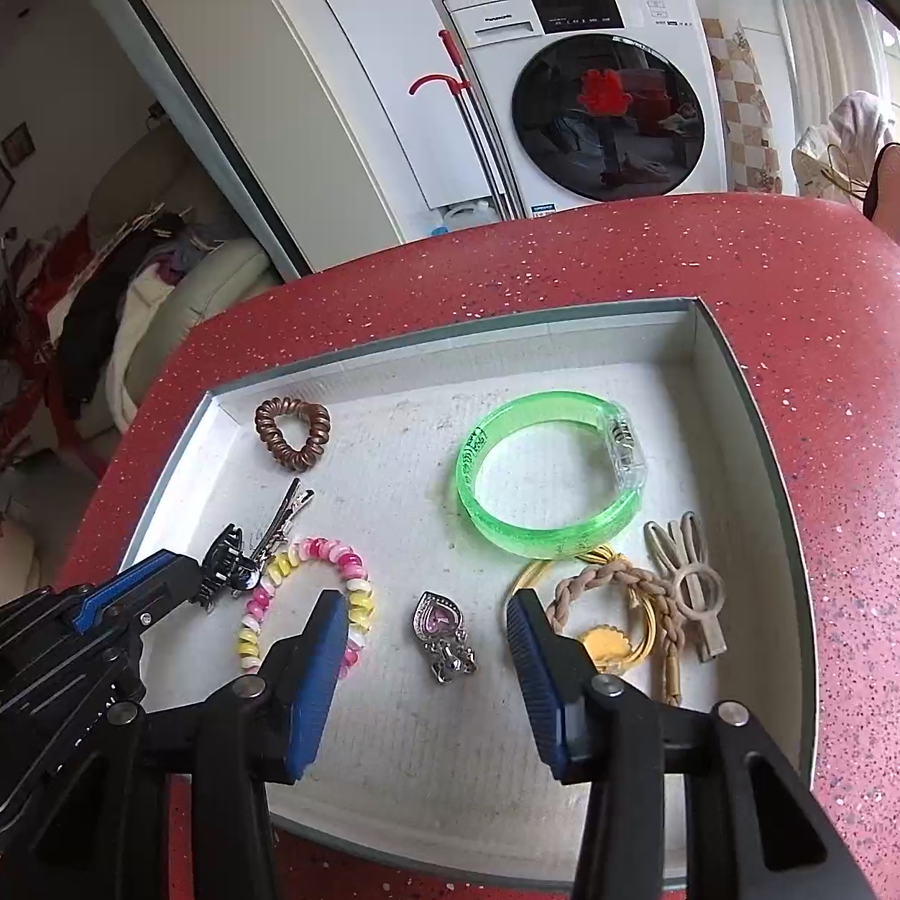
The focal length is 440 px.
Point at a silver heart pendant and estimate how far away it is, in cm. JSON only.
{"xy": [441, 635], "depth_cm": 14.8}
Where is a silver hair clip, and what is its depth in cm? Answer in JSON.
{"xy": [287, 520], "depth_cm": 21.0}
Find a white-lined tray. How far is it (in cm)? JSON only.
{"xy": [754, 460], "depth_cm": 11.9}
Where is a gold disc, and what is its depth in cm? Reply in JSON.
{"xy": [609, 647], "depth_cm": 12.3}
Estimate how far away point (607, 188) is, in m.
0.886
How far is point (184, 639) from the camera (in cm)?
19.7
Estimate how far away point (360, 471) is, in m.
0.214
